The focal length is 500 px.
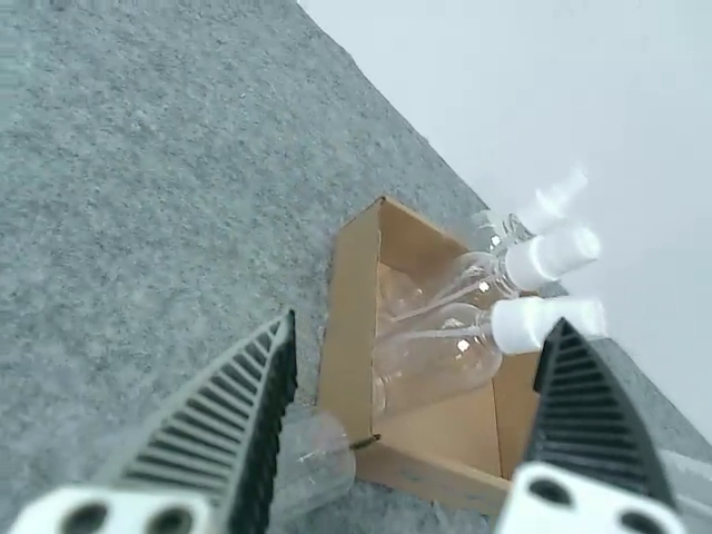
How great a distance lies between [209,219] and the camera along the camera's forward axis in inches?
10.23

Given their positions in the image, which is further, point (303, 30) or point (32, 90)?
point (303, 30)

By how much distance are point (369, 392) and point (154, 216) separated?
133 millimetres

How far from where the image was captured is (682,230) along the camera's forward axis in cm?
44.8

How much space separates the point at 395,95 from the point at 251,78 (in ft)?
0.627

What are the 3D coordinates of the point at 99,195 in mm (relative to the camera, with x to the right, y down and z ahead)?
(-117, -35, 232)

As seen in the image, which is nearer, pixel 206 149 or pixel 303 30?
pixel 206 149

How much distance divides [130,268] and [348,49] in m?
0.315

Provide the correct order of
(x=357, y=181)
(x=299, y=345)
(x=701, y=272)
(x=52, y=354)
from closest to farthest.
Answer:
1. (x=52, y=354)
2. (x=299, y=345)
3. (x=357, y=181)
4. (x=701, y=272)

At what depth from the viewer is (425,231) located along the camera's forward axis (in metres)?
0.309

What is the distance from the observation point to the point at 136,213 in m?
0.239

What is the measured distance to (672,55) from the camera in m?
0.381

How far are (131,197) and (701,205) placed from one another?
445 mm

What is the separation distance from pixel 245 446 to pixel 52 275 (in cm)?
16.0

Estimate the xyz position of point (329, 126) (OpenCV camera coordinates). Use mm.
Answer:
(-17, -102, 354)

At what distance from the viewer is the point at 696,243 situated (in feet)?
1.472

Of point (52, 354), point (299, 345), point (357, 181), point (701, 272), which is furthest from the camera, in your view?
point (701, 272)

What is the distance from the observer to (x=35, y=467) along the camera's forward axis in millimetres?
177

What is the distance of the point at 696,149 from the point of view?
0.409 meters

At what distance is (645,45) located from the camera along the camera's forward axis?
0.385 m

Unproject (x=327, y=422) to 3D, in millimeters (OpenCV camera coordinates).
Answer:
(-13, 75, 249)

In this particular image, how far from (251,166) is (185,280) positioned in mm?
88
